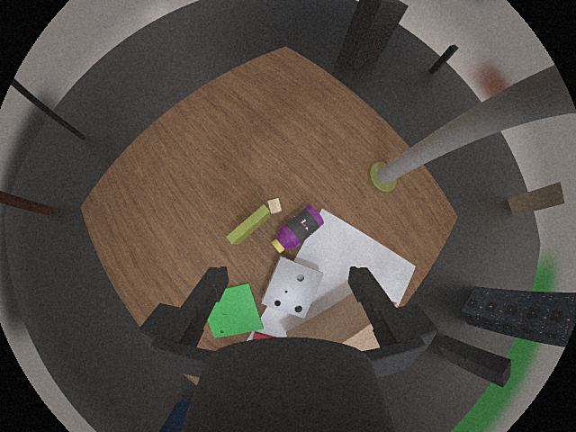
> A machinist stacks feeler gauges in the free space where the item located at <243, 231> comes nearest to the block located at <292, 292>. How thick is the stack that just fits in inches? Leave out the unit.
3.3
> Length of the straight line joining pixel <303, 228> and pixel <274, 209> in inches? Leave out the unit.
3.5
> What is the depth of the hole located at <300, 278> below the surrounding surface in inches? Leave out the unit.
0.5
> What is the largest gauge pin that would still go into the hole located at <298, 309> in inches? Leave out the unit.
0.7
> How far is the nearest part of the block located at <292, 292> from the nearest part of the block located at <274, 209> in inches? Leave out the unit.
3.9
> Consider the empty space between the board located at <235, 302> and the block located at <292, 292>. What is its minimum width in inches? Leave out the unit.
0.7
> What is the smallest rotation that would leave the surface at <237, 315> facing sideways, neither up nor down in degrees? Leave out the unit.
90
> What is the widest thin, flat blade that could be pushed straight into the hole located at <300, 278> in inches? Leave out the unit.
0.6
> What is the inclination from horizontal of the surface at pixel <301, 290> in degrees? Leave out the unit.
0
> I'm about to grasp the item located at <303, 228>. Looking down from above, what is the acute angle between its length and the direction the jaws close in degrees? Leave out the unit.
40
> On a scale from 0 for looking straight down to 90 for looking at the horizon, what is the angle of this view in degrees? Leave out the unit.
10
